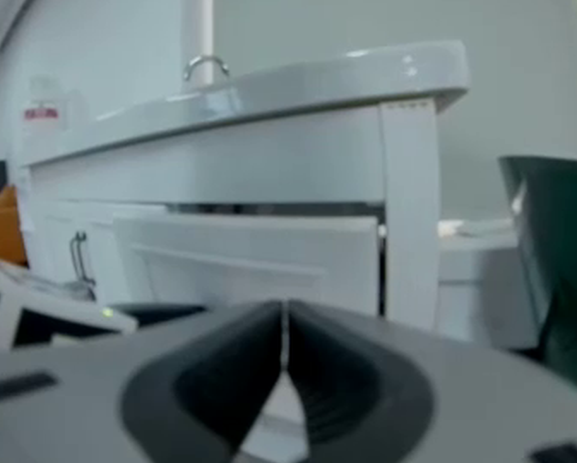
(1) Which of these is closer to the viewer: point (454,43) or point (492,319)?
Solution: Point (454,43).
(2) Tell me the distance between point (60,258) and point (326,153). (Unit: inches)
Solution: Around 28.9 inches.
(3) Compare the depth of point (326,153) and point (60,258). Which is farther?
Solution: Point (60,258).
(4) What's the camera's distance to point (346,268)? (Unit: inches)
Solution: Around 7.1 inches.
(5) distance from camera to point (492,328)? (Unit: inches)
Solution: Around 26.3 inches.
